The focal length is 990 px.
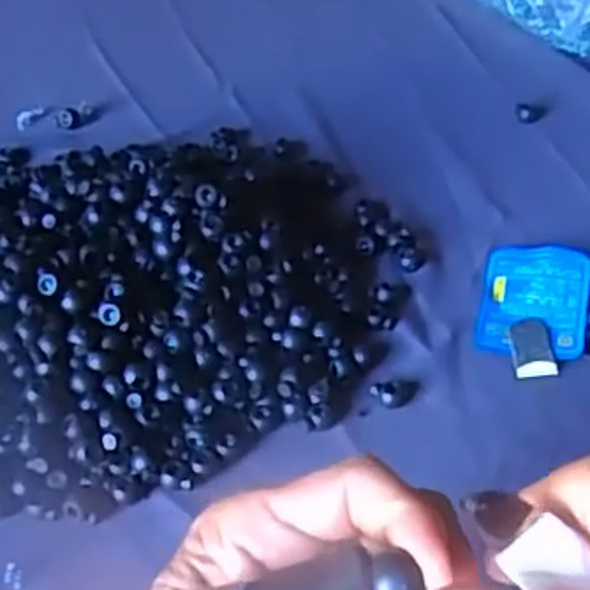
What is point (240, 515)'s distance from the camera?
0.857ft

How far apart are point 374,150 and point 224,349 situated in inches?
10.57

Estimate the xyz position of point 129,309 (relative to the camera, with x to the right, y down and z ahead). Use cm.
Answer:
(-9.1, 0.9, 55.8)

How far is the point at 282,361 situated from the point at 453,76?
37.1cm

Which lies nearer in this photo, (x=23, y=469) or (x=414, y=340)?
(x=23, y=469)

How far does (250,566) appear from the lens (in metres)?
0.26

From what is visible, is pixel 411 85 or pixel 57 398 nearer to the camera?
pixel 57 398

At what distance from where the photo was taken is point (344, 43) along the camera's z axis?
2.943 ft

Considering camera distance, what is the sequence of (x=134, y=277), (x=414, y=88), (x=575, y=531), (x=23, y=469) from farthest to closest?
(x=414, y=88) → (x=134, y=277) → (x=23, y=469) → (x=575, y=531)

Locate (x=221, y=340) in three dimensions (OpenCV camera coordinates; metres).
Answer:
(-0.042, 0.026, 0.565)

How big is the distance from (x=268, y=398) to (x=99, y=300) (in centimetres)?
10.7

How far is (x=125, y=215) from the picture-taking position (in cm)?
60.0

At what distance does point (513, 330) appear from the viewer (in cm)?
60.3

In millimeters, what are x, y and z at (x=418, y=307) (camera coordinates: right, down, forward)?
(78, 8, 624)

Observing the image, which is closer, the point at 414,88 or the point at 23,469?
the point at 23,469

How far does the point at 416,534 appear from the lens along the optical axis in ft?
0.76

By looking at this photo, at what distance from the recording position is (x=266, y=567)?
256 millimetres

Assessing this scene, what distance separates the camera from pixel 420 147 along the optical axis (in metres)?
0.76

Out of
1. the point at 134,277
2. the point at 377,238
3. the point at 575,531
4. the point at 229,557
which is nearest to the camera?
the point at 575,531

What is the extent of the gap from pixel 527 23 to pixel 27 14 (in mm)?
457

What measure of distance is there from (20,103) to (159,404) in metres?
0.39

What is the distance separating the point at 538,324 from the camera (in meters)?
0.60

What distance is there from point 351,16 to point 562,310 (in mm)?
433
